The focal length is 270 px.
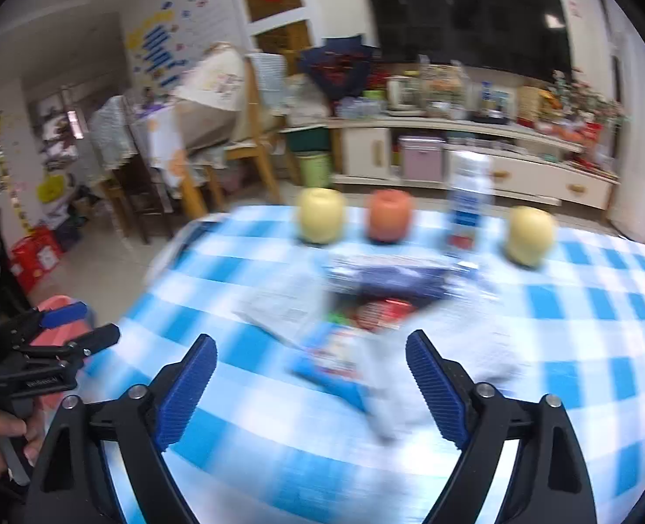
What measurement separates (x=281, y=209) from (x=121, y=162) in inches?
45.39

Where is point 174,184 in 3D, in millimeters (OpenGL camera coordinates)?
(-798, 424, -1251)

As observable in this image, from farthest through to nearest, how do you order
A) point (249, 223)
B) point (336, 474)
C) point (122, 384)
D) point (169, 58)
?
point (169, 58) > point (249, 223) > point (122, 384) > point (336, 474)

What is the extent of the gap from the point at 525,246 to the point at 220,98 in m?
1.32

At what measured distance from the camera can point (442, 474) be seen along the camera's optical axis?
13.8 cm

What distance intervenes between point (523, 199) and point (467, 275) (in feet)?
4.43

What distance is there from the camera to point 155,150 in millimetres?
1059

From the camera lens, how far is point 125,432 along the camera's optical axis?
4.6cm

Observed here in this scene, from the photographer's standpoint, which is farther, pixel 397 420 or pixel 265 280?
pixel 265 280

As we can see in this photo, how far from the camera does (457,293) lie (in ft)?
0.79

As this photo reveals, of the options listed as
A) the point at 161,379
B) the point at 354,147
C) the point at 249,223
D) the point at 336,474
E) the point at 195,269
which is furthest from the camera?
the point at 354,147

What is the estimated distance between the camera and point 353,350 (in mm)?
209

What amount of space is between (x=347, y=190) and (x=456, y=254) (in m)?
1.30

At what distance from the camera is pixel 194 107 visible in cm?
111.4

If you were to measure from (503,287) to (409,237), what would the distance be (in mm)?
156

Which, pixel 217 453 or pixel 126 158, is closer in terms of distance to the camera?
pixel 217 453

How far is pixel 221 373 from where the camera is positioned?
24.2 centimetres

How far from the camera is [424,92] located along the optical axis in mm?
1077

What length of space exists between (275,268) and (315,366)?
0.18 m

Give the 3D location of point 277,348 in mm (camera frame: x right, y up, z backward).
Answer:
(-45, -89, -261)

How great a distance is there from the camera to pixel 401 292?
235 mm

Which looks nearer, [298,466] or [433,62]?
[298,466]

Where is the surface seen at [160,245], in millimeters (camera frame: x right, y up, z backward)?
(-1020, 105, -1469)
